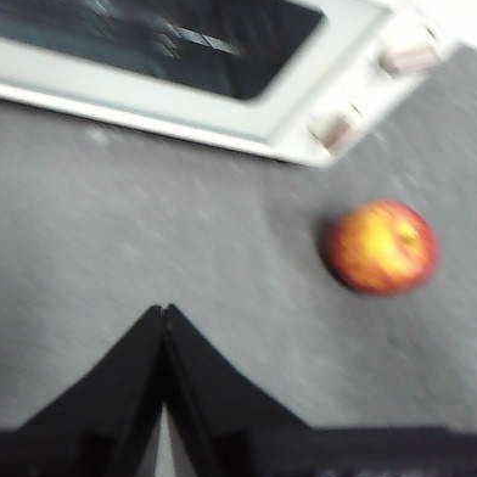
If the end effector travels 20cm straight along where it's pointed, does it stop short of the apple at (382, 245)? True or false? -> true
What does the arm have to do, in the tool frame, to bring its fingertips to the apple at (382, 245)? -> It's 17cm right, 10cm down and 27cm forward in the gripper's frame.
